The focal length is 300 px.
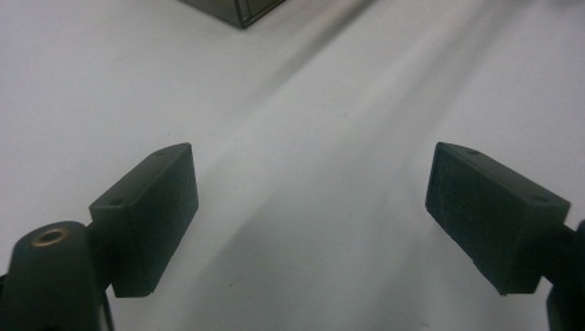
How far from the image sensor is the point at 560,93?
0.136 meters

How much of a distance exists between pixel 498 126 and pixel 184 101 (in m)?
0.147

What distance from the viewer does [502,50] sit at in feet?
0.509

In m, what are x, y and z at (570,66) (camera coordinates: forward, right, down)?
(0.145, 0.137, -0.048)

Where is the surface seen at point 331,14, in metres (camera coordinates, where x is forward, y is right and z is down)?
(0.184, 0.025, -0.093)

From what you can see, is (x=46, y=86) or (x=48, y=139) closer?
(x=48, y=139)

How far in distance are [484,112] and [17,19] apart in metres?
0.303

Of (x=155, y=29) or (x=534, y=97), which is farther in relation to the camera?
(x=155, y=29)

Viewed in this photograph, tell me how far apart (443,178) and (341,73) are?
0.285 ft

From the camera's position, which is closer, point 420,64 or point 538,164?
point 538,164

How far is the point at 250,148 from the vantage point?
13.2 cm

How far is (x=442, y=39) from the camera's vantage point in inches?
6.45

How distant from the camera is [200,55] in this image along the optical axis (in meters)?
0.171

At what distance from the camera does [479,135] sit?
0.127 m

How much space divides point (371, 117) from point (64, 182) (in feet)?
0.457

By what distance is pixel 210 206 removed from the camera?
118 mm

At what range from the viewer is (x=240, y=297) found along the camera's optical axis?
0.098 meters

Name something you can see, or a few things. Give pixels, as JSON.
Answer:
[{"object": "box", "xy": [238, 7]}]
